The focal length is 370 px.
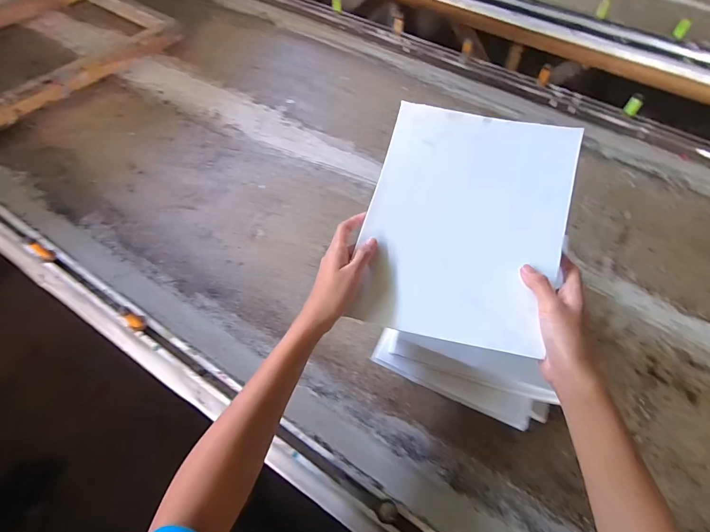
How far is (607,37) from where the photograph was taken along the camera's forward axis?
3.263ft

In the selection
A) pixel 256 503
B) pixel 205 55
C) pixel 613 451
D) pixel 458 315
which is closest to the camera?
pixel 613 451

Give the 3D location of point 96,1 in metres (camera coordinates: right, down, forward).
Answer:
(-0.704, -0.721, 1.006)

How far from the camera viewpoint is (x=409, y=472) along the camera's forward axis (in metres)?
0.44

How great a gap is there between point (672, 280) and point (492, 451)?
1.412ft

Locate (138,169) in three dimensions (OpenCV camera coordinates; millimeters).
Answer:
(-398, -178, 679)

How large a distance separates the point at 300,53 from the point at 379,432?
2.874ft

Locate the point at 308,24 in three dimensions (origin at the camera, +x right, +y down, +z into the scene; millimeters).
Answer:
(-124, -641, 979)

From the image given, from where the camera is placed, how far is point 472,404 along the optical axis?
0.46m

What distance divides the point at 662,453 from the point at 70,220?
91.9cm

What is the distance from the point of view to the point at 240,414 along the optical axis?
33.2 cm

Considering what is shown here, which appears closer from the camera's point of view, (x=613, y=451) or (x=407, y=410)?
(x=613, y=451)

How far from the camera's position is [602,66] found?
1.03 meters

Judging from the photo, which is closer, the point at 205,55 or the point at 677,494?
the point at 677,494

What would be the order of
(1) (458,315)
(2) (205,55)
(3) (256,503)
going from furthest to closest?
(2) (205,55)
(3) (256,503)
(1) (458,315)

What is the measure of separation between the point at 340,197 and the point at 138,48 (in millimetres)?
595

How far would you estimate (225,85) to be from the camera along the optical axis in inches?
33.57

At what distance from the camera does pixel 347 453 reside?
444 mm

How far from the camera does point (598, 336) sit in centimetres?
54.5

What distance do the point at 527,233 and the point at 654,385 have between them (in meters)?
0.33

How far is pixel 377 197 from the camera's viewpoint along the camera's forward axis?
0.42 meters

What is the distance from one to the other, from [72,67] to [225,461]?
0.88 metres
